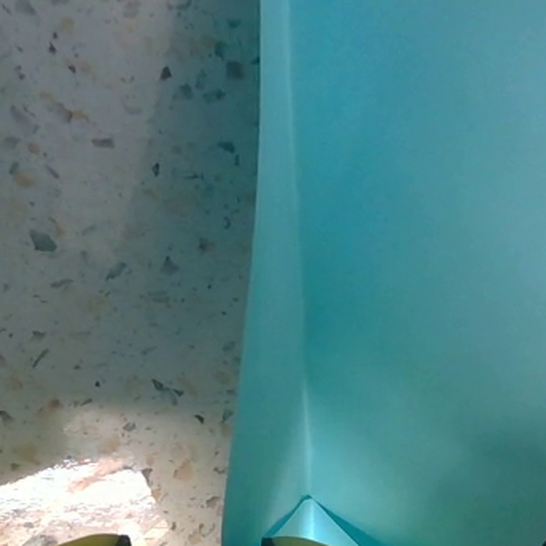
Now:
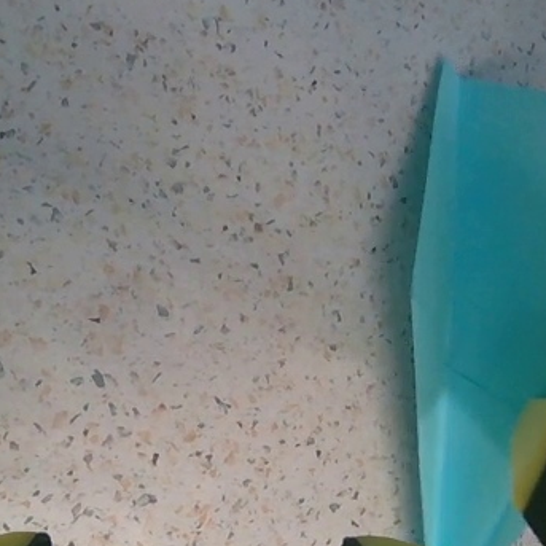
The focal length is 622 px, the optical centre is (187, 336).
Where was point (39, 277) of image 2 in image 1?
out of view
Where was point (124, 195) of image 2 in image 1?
out of view
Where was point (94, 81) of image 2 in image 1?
out of view
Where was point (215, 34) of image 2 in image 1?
out of view
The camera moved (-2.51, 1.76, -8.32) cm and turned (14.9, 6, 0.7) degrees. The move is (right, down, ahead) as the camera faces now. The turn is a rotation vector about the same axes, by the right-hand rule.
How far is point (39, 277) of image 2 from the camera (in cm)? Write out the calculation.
In image 1: out of view, so can't triangulate
Depth by eye ≈ 16.0 cm
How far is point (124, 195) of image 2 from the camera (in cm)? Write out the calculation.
In image 1: out of view, so can't triangulate
Depth by eye ≈ 16.9 cm
